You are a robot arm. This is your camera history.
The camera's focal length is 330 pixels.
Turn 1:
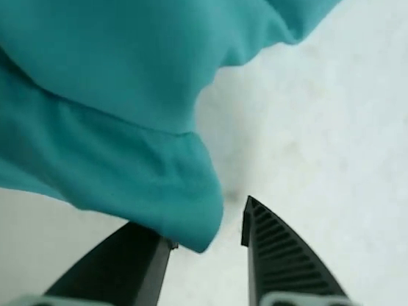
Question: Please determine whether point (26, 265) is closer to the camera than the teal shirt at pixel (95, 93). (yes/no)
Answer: no

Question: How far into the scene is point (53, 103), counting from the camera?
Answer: Point (53, 103) has a depth from the camera of 11.2 cm.

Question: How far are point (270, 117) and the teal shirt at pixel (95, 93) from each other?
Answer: Between point (270, 117) and the teal shirt at pixel (95, 93), the distance is 6.0 cm.

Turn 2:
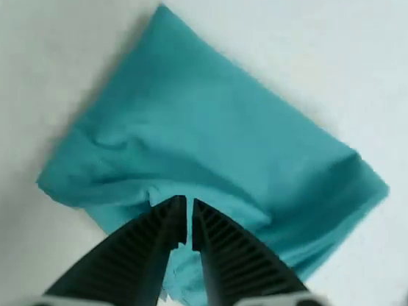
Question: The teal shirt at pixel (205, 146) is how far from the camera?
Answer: The distance from the camera to the teal shirt at pixel (205, 146) is 21.5 cm.

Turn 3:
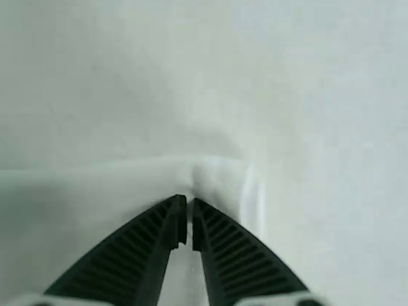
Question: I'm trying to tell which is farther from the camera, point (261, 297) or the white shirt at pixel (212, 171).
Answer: Of point (261, 297) and the white shirt at pixel (212, 171), the more remote from the camera is the white shirt at pixel (212, 171).

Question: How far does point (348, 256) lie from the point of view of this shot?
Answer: The depth of point (348, 256) is 13.8 cm.

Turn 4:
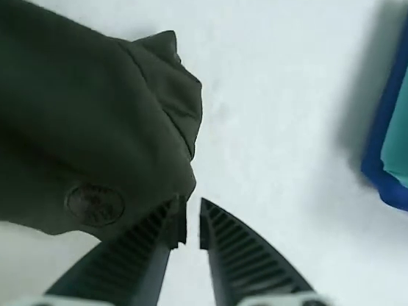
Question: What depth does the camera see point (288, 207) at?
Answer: Relative to the camera, point (288, 207) sits at a depth of 20.1 cm.

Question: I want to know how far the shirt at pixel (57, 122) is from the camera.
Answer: The distance from the camera to the shirt at pixel (57, 122) is 17.6 cm.

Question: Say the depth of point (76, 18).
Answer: Looking through the camera, point (76, 18) is about 20.0 cm away.

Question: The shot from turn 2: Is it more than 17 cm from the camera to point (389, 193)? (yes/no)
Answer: yes

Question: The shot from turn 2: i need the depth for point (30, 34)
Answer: Point (30, 34) sits 20.3 cm from the camera.

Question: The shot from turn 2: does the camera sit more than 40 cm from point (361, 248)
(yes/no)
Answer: no

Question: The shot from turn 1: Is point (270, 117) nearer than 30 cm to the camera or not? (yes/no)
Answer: yes

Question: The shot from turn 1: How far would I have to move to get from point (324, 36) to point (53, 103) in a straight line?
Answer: Straight-line distance, point (324, 36) to point (53, 103): 9.2 cm.

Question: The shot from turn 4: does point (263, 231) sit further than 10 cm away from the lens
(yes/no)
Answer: yes

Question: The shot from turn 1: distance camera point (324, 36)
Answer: Point (324, 36) appears at a camera distance of 10.7 cm.

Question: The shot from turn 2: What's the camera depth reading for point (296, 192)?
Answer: The range from the camera to point (296, 192) is 21.8 cm.

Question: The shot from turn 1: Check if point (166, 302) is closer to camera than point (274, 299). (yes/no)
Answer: no

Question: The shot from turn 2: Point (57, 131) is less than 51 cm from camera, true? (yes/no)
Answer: yes

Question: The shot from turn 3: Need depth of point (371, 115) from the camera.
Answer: Along the camera's viewing axis, point (371, 115) is 12.5 cm out.

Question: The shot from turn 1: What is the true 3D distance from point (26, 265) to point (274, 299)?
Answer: The distance of point (26, 265) from point (274, 299) is about 11.1 cm.

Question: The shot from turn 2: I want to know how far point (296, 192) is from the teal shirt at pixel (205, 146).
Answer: distance from point (296, 192) to the teal shirt at pixel (205, 146) is roughly 6.8 cm

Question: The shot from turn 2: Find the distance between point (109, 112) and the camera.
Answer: Along the camera's viewing axis, point (109, 112) is 20.6 cm out.

